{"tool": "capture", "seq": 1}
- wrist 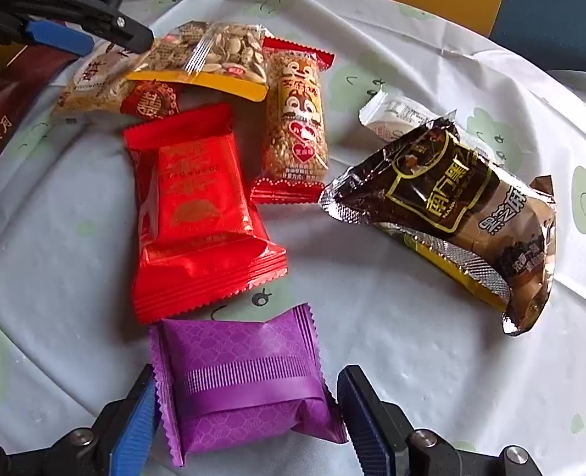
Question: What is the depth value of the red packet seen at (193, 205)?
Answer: Approximately 14.1 centimetres.

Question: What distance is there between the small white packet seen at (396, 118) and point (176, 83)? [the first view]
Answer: Approximately 12.8 centimetres.

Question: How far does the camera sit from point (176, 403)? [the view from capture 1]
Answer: Approximately 8.9 centimetres.

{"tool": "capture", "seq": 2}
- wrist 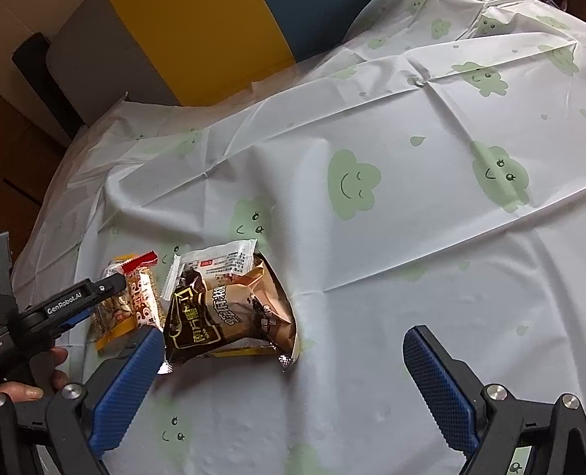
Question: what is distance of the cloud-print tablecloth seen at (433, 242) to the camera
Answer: Approximately 19.3 centimetres.

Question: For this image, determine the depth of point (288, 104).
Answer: Approximately 32.3 centimetres.

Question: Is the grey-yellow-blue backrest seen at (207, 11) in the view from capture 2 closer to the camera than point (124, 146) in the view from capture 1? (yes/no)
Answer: No.

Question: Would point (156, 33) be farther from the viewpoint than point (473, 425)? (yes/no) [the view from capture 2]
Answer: Yes.

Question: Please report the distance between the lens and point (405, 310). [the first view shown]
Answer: Approximately 14.2 centimetres.

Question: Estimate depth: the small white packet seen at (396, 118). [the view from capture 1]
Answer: Approximately 17.3 centimetres.

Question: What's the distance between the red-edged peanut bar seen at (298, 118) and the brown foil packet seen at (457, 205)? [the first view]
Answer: Approximately 8.3 centimetres.

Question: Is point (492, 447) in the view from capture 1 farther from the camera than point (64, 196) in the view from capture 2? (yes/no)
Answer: No.

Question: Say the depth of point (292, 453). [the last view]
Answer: Approximately 16.2 centimetres.

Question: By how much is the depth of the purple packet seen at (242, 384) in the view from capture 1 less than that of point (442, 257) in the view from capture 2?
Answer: 9.7 centimetres.

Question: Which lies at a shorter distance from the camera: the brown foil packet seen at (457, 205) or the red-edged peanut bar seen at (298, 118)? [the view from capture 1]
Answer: The brown foil packet.

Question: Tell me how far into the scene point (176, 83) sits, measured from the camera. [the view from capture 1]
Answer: Approximately 18.1 centimetres.

